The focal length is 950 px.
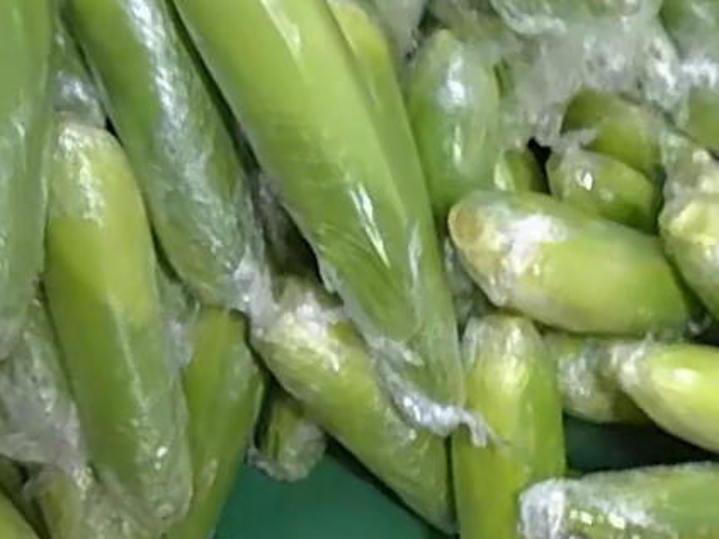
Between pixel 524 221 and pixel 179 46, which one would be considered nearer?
pixel 179 46

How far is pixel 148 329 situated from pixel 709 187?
318 mm

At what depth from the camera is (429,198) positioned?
0.493 metres

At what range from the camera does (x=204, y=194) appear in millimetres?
425

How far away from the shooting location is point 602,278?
49.1 cm

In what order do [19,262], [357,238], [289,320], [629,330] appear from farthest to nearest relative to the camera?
[629,330] > [289,320] > [357,238] > [19,262]

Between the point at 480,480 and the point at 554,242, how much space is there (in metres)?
0.131

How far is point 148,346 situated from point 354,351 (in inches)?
4.08

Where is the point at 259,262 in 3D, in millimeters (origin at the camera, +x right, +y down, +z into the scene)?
(-47, -3, 444)

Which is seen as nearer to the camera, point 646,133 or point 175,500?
point 175,500

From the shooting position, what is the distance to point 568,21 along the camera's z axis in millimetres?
436

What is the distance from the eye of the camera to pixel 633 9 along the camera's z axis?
0.408 metres

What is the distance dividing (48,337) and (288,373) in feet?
0.384

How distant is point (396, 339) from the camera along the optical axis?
43.3cm

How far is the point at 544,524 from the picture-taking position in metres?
0.463

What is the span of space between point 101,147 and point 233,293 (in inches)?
3.62

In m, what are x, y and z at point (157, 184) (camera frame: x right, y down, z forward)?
(-0.091, -0.038, 0.418)

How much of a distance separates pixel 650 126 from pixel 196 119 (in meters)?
0.300

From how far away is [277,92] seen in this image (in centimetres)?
38.3

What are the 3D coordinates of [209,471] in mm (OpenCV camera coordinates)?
(-81, 109, 514)

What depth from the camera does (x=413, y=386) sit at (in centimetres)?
46.8

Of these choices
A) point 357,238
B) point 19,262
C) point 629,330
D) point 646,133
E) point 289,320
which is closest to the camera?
point 19,262

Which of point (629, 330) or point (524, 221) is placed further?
point (629, 330)
